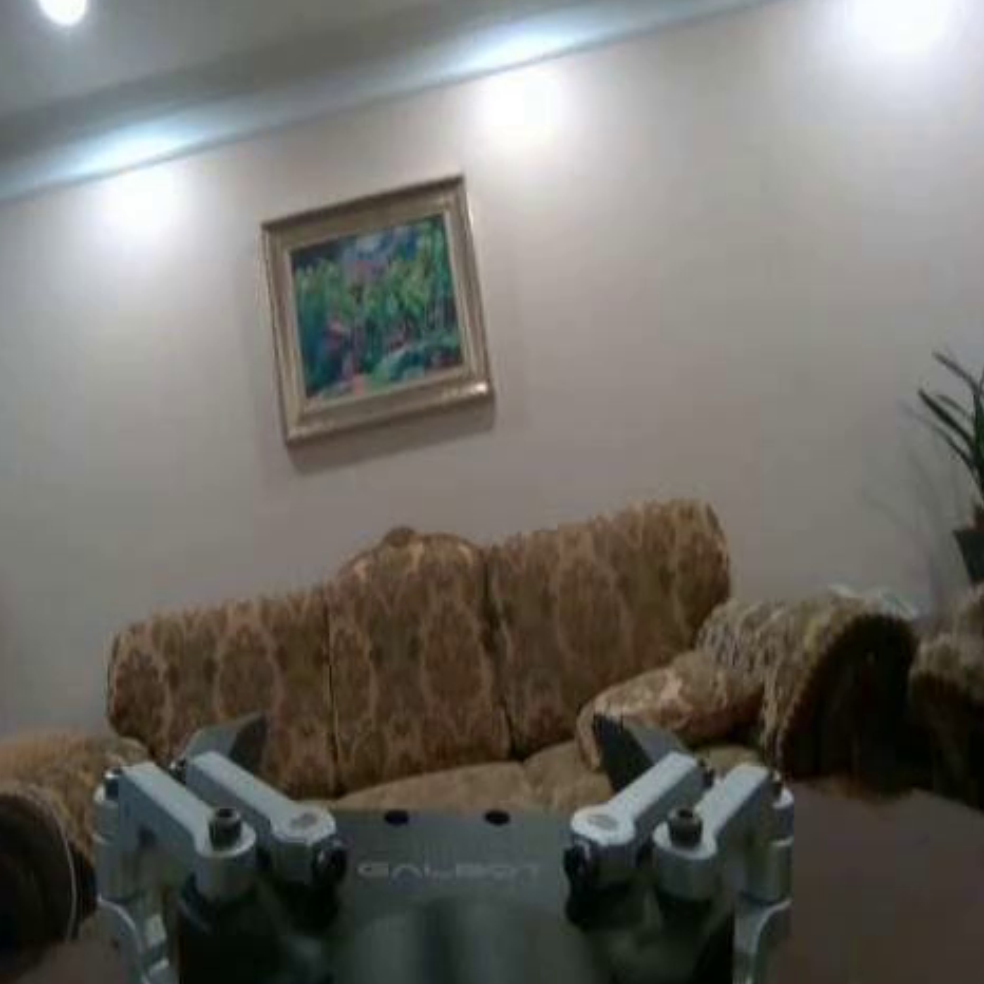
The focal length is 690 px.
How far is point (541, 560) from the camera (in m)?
2.266
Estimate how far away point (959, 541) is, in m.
2.305
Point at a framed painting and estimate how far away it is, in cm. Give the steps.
Location: (376, 307)
Edge pixels: (273, 324), (478, 295)
Size in the image = √((478 - 273)² + (324 - 295)²) = 207 px
True size ≈ 81.0 cm
Distance = focal length × true size / size in the image = 690 × 81.0 / 207 = 270.0 cm
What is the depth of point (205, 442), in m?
2.697
